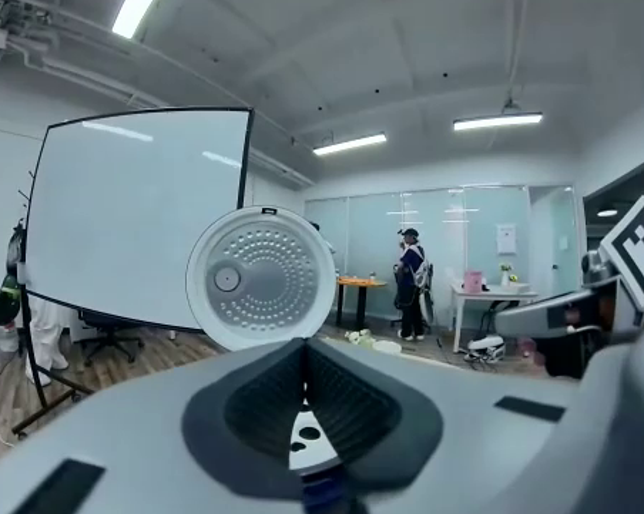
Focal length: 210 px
**Question:** Give me the range from the camera to point (198, 174). Give it in feet.
**Answer:** 2.2 ft

**Question:** depth of point (469, 157)
Give it in feet.
**Answer:** 10.3 ft

**Question:** Need depth of point (234, 79) from the camera. Give it in feet.
**Answer:** 7.9 ft

